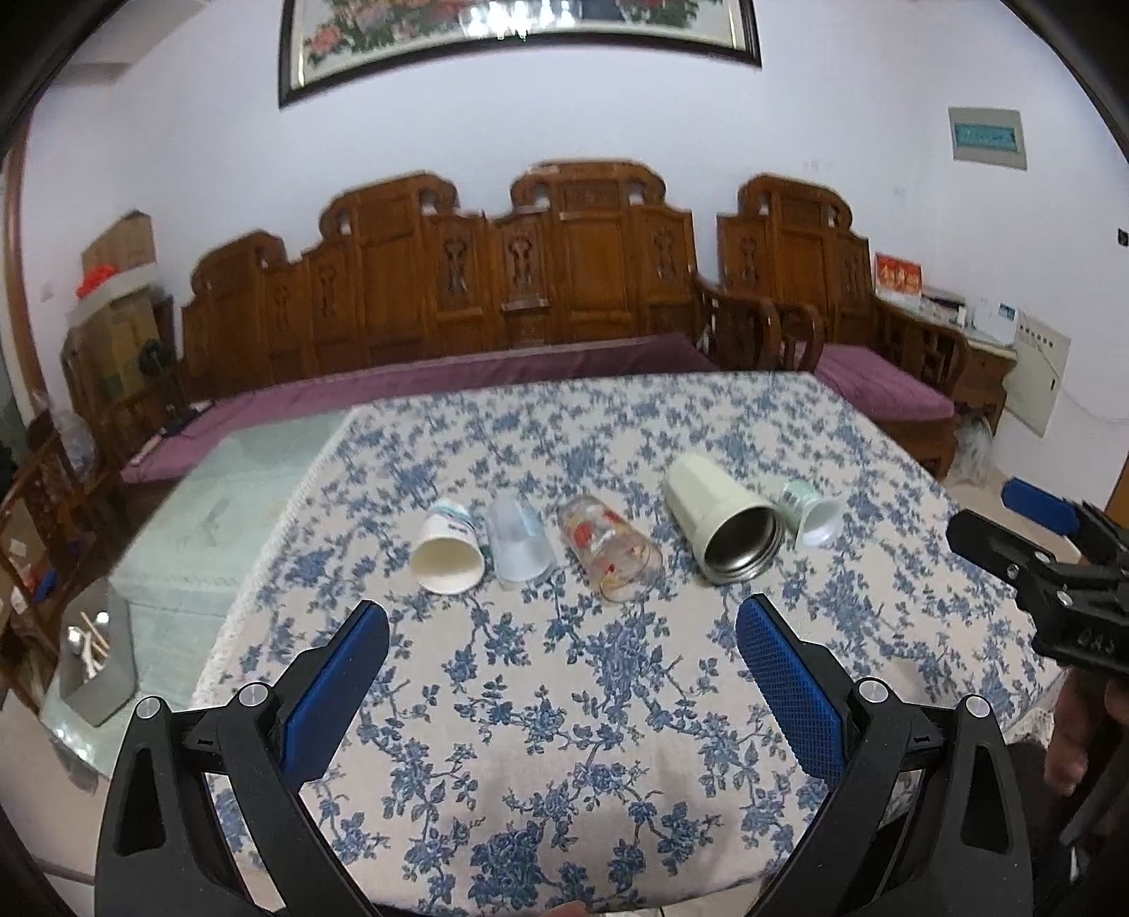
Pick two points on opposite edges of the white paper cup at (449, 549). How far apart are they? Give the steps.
Actual span ≈ 6.8 cm
Edge pixels: (418, 537), (484, 564)
Span in pixels = √((484 - 418)² + (564 - 537)²) = 71 px
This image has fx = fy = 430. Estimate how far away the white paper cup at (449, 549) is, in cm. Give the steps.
Distance = focal length · actual span / span in pixels = 430 · 6.8 / 71 = 41.2 cm
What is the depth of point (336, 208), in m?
1.17
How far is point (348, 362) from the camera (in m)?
1.40
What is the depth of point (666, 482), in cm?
47.2
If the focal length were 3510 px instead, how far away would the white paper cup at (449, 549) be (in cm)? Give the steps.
Distance = focal length · actual span / span in pixels = 3510 · 6.8 / 71 = 336.2 cm
